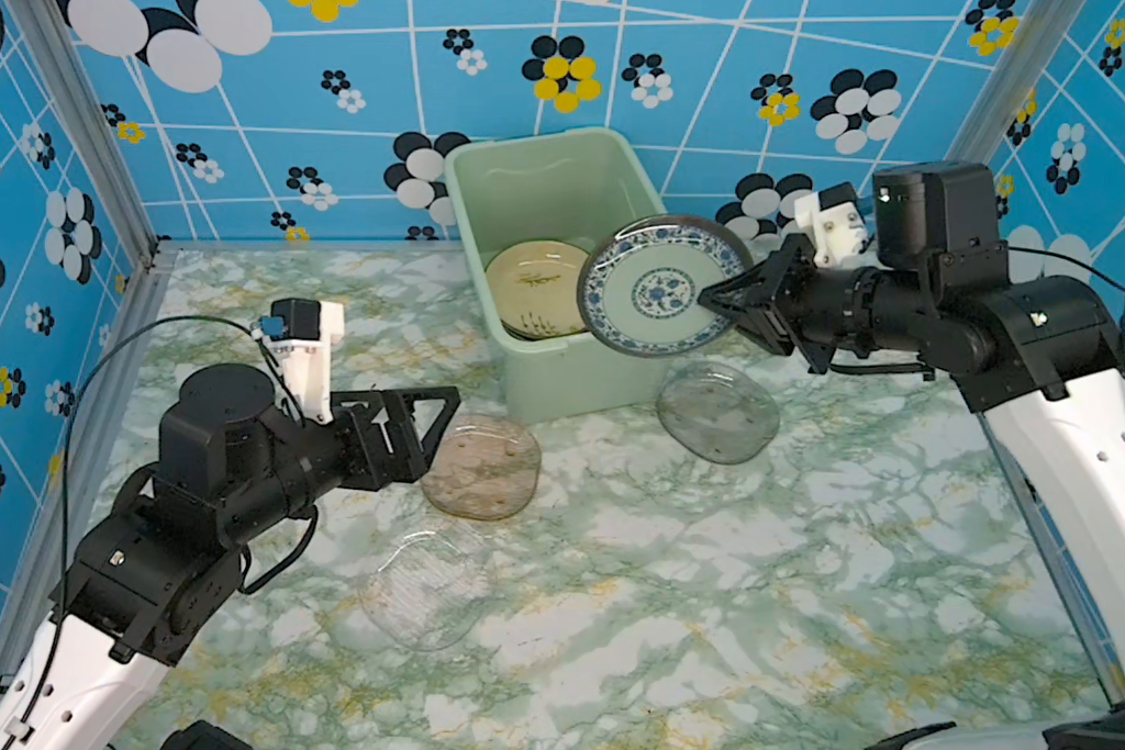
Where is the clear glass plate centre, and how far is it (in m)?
(431, 589), 0.898 m
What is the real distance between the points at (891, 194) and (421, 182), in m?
0.763
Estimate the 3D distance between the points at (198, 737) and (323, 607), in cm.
22.0
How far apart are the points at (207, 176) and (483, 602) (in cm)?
71.9
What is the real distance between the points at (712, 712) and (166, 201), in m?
0.985
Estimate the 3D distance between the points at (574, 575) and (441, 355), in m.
0.346
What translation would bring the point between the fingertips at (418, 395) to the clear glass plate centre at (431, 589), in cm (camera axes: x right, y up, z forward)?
-0.3, -23.6, 22.7
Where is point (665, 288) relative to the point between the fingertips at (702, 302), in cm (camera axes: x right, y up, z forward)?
-2.8, 1.3, 1.8
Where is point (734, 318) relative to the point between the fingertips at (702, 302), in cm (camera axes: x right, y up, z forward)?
0.9, -1.4, -5.7
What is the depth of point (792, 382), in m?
1.069
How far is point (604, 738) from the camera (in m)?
0.801
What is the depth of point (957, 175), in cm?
49.3
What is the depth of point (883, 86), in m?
1.058
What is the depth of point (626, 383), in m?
1.024
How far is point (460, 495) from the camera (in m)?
0.969
